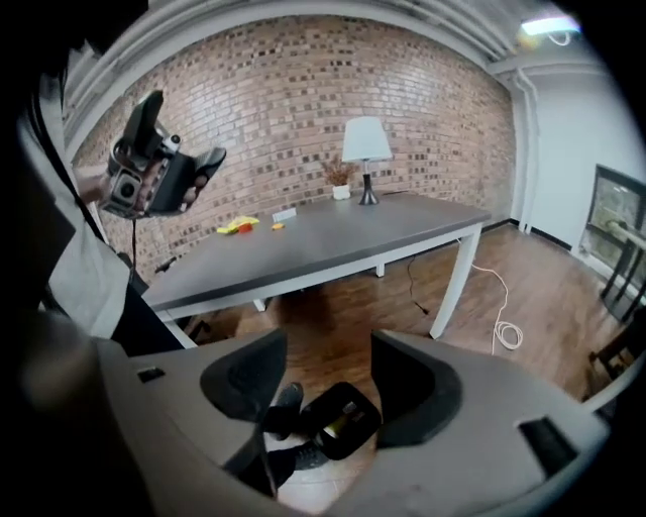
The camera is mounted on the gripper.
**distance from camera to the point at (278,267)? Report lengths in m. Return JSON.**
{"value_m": 0.298}

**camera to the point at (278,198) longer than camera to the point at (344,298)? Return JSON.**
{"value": false}

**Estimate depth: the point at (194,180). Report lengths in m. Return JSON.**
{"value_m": 0.142}

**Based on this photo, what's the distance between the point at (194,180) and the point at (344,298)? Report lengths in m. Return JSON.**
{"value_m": 1.206}

